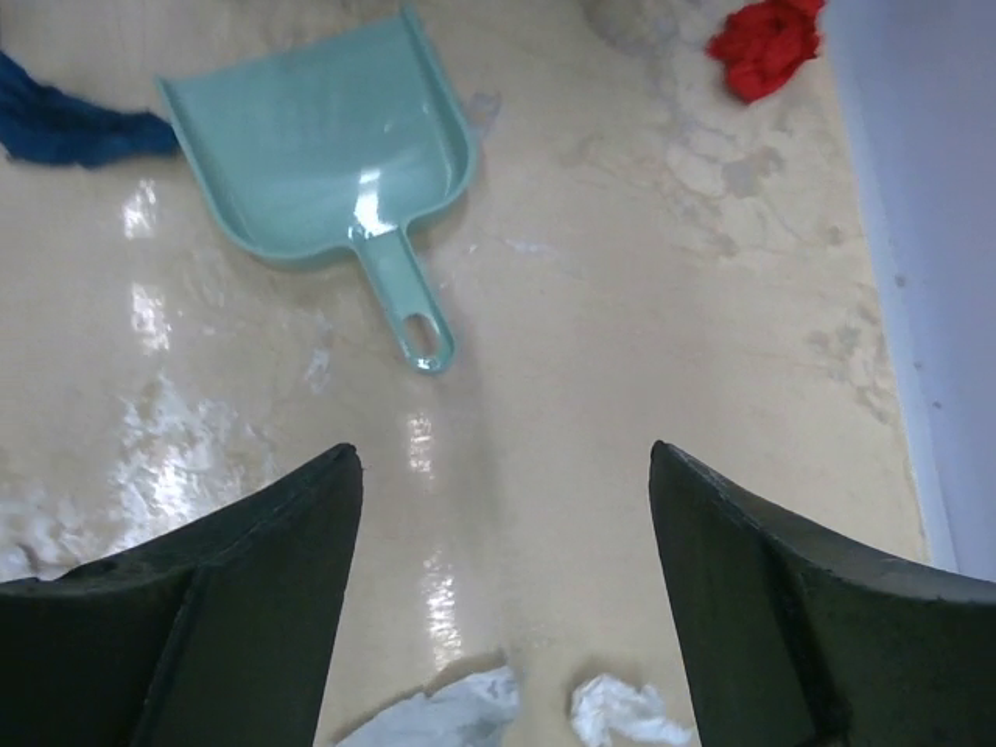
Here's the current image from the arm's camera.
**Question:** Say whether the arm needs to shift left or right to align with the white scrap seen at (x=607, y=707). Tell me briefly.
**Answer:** From what I can see, right.

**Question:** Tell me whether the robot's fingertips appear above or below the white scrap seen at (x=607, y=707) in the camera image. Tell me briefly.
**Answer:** The robot's fingertips appear above the white scrap seen at (x=607, y=707) in the camera image.

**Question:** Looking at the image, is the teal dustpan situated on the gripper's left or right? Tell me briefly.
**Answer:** Left!

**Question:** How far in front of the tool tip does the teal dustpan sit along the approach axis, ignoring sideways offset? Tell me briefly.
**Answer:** 0.23 m ahead.

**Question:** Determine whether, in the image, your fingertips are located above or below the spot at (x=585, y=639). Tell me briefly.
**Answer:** In the image, the fingertips are above the spot at (x=585, y=639).

